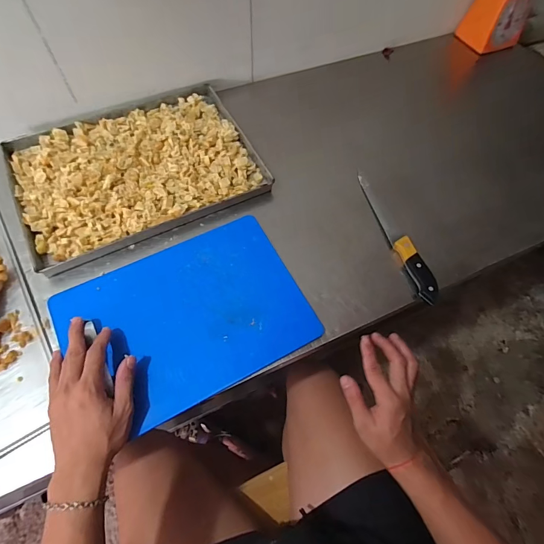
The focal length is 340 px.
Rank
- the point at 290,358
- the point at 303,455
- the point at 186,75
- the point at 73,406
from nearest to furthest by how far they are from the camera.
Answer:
1. the point at 73,406
2. the point at 290,358
3. the point at 303,455
4. the point at 186,75

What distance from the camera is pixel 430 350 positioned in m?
1.36

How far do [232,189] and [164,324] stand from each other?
0.864 ft

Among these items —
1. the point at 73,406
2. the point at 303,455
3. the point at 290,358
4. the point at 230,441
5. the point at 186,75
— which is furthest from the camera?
the point at 230,441

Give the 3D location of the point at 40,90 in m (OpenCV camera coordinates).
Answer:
(-0.415, -0.325, 0.614)

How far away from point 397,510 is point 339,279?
0.43 m

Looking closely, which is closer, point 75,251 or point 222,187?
point 75,251

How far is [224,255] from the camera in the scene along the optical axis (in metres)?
0.55

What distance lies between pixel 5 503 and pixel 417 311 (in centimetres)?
144.0

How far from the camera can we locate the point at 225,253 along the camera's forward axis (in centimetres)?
55.5

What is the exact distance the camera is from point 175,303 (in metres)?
0.52

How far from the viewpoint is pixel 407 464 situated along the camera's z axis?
463mm

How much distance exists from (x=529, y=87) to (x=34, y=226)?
1.12 meters

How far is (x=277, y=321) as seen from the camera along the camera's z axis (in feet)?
1.67

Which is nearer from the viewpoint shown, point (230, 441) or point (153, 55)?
point (153, 55)

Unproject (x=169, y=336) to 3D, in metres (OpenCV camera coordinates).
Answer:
(-0.148, 0.094, 0.498)

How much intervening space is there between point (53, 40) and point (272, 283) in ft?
1.78

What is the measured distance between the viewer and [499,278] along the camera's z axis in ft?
4.71

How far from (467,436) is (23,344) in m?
1.36

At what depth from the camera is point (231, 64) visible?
28.28 inches

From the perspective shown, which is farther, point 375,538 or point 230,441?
point 230,441

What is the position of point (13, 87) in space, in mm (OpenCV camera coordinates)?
(-448, -320, 596)

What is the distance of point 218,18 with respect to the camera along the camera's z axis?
65.8cm
